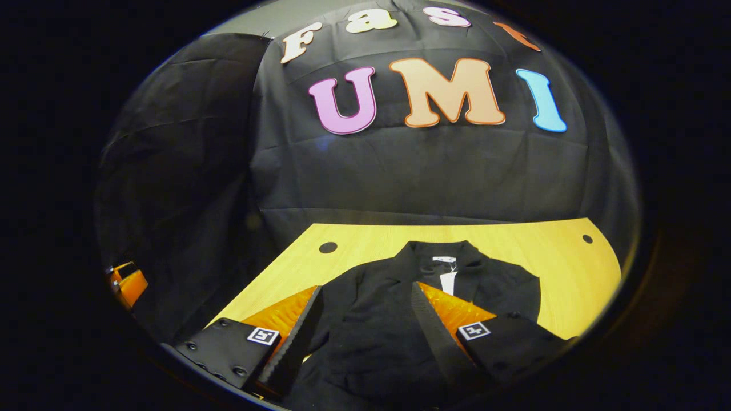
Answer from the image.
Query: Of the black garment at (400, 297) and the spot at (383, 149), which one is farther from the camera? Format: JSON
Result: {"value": "spot at (383, 149)"}
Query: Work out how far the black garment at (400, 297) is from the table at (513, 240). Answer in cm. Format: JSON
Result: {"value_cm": 38.6}
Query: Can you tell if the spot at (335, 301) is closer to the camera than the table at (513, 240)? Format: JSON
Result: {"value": true}
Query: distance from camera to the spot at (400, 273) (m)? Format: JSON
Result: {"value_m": 0.387}
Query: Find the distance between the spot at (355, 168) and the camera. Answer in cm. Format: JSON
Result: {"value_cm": 73.2}
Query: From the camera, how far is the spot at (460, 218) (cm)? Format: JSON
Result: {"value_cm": 66.2}
